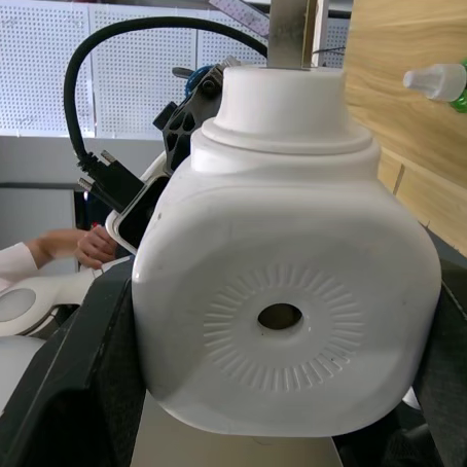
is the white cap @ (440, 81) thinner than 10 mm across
Nope.
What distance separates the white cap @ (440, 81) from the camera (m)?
Maybe 0.306 m.
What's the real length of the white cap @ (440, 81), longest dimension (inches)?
I'd put the white cap @ (440, 81) at 1.8 in.
